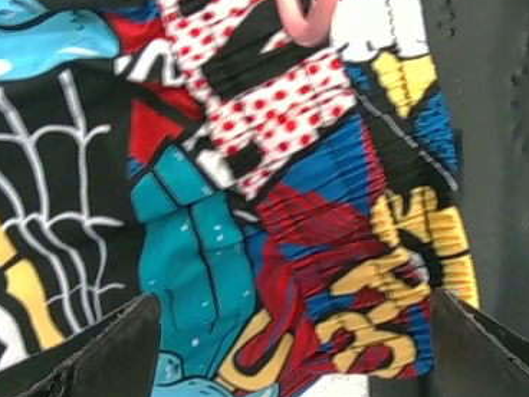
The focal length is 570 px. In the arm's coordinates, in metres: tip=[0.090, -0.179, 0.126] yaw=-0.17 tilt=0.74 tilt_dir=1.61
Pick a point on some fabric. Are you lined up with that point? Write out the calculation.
Fabric: pixel (82, 120)
Spot straight below the gripper: (309, 282)
Error right in the image ≈ -0.061 m
Error up in the image ≈ 0.049 m
Image right, in the arm's axes = (cos(yaw), sin(yaw)) = (cos(-0.17), sin(-0.17)) = (0.986, -0.169)
Image up, in the arm's axes = (-sin(yaw), cos(yaw)) = (0.169, 0.986)
Move = error right × image right + error up × image up = -0.061 × (0.986, -0.169) + 0.049 × (0.169, 0.986) = (-0.052, 0.059) m
New position = tip + move = (0.090, -0.179) + (-0.052, 0.059) = (0.038, -0.120) m
Distance to move = √((-0.052)² + 0.059²) = 0.079 m
Lined up (within 0.02 m)? 0.079 ≥ 0.02, so no
